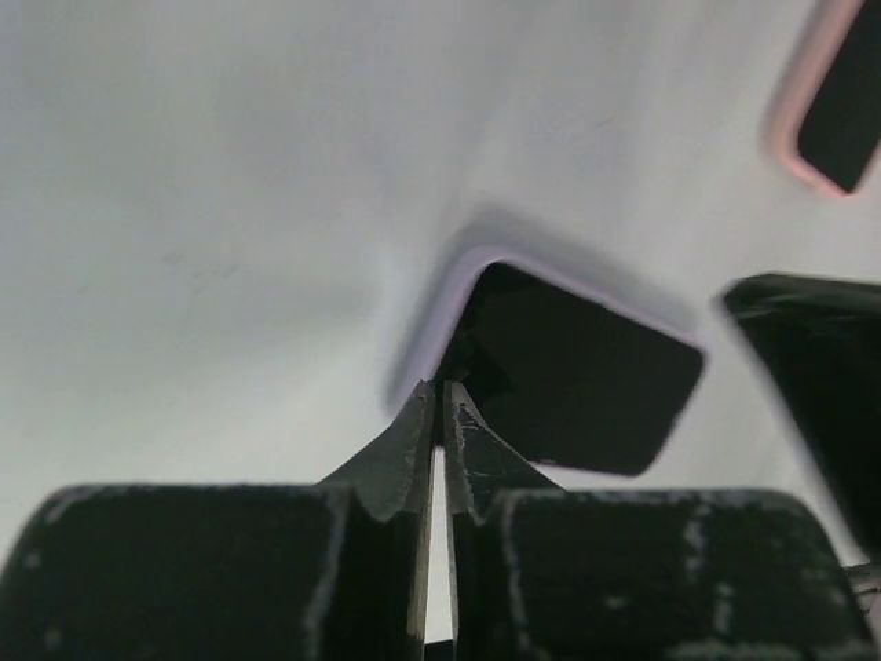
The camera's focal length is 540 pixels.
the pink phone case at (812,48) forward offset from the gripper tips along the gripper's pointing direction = 150 mm
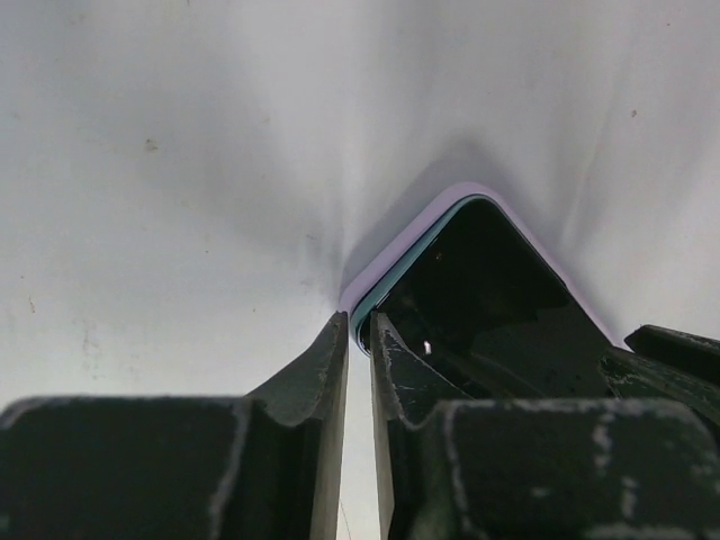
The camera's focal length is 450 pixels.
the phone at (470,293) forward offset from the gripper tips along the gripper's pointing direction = 18 mm
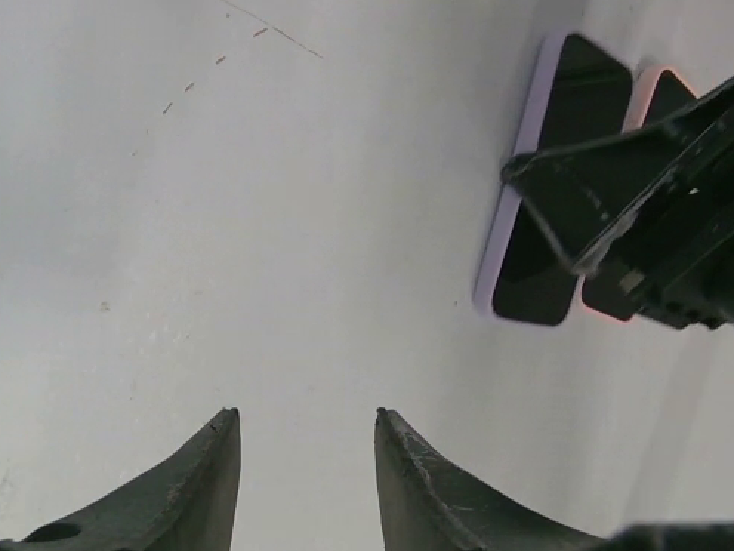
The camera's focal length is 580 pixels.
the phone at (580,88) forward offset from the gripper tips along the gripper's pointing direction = 217 mm
